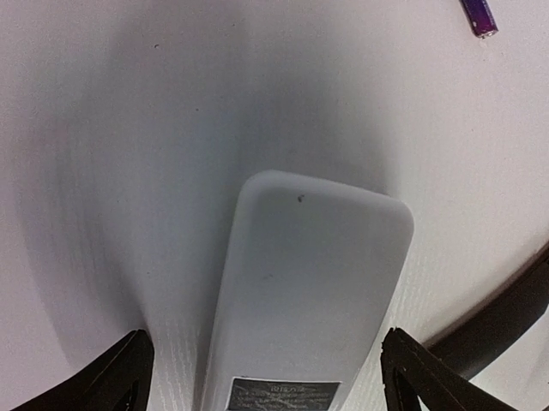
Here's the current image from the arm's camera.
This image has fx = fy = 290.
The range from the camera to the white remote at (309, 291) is 0.081 meters.
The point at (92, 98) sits 0.079 meters from the camera.
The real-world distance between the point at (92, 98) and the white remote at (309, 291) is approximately 0.091 meters.
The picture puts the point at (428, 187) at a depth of 0.097 meters.
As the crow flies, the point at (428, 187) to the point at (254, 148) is 0.065 meters.
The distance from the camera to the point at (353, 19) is 0.084 meters.
